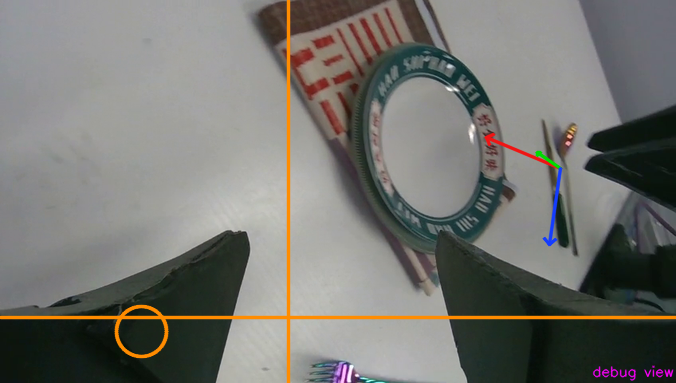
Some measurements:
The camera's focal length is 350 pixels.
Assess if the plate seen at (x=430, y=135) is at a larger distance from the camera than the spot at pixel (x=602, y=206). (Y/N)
N
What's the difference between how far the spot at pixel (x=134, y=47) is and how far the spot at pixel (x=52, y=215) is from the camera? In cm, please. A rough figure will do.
3
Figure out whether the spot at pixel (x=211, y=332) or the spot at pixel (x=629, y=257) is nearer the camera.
spot at pixel (x=211, y=332)
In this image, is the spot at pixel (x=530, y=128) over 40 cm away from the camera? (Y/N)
Y
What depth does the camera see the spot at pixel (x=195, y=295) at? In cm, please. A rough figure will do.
10
